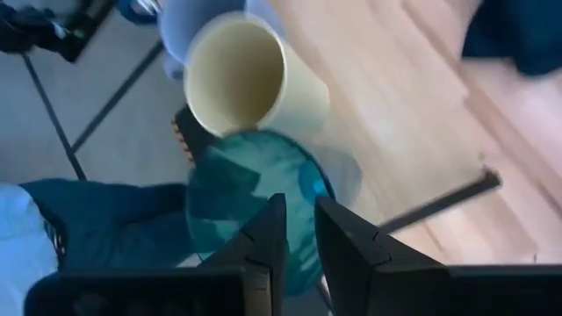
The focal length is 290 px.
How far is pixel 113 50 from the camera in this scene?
5.690 feet

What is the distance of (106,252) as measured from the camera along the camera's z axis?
615mm

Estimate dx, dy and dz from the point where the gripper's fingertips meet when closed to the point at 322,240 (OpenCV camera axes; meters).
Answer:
(0.004, 0.010, -0.013)

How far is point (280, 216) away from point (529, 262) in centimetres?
42.6

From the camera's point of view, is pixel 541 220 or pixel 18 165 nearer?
pixel 541 220

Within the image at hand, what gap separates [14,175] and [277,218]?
3143 millimetres

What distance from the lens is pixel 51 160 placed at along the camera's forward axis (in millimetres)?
2110

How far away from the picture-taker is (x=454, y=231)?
1.245 ft

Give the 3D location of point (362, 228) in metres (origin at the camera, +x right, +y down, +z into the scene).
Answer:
(0.022, 0.019, 0.077)

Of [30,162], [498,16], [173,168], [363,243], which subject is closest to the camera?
[363,243]

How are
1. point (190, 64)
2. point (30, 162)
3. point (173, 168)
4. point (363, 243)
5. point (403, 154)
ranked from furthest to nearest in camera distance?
point (30, 162), point (173, 168), point (403, 154), point (190, 64), point (363, 243)

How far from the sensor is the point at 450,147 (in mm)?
244

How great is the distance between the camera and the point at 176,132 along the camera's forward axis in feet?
5.207

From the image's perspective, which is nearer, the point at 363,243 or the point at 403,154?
the point at 363,243

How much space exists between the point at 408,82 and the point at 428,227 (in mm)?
232

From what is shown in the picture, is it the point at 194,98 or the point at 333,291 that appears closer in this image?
the point at 333,291

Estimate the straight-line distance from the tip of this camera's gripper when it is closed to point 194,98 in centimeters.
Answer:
13.2

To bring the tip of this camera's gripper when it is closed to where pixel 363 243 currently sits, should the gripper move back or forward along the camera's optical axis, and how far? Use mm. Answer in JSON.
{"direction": "back", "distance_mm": 40}

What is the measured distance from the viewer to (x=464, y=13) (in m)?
0.358

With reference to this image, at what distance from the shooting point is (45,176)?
2161 mm

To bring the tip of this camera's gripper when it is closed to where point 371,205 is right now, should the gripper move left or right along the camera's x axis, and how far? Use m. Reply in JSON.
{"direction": "right", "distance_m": 0.077}

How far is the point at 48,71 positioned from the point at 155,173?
1214 millimetres

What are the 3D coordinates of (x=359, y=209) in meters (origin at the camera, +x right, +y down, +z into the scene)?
(0.077, 0.051, 0.276)

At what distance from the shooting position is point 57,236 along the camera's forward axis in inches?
22.10

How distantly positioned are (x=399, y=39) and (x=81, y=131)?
2159 millimetres

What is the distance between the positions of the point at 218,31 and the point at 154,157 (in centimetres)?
163.0

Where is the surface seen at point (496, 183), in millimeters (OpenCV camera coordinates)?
(161, 20, 210)
